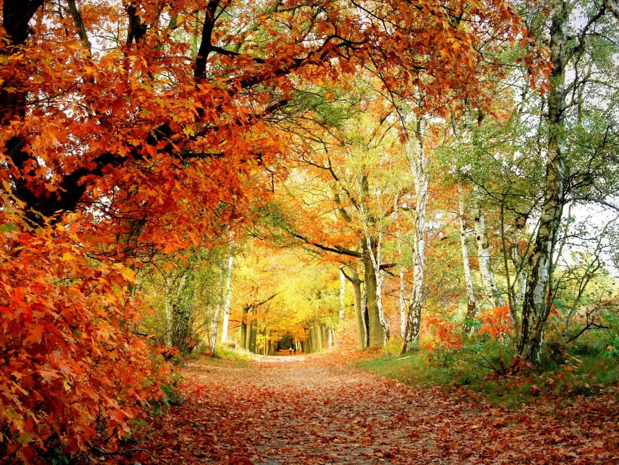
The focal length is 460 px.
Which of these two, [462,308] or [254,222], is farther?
[462,308]

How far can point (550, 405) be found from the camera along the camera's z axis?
7.07 meters

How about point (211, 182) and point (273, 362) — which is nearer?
point (211, 182)

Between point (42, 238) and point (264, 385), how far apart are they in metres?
12.1

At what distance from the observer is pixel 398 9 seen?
6.83m

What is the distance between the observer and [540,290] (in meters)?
8.81

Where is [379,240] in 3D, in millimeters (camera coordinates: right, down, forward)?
(2987, 345, 19740)

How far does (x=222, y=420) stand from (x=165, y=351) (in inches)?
104

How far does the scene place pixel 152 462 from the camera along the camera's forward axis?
5.17m

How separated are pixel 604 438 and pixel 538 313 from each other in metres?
3.70

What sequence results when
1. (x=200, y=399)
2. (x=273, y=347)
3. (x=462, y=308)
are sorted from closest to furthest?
(x=200, y=399)
(x=462, y=308)
(x=273, y=347)

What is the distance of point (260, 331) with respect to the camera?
43659mm

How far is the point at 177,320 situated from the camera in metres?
16.1

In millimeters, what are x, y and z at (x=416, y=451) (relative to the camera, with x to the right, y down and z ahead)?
(1389, 2840, 5980)

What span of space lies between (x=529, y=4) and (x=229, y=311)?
849 inches

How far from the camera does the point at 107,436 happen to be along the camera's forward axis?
499 cm

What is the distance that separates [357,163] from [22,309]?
16842 mm

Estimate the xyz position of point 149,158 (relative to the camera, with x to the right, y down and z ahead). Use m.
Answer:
(-2.49, -1.15, 6.99)

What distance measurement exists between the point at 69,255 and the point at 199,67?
457 centimetres

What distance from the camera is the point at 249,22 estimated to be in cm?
1007

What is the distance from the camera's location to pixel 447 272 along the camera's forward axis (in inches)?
955

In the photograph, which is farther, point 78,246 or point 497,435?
point 497,435

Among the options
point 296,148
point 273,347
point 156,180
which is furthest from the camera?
point 273,347
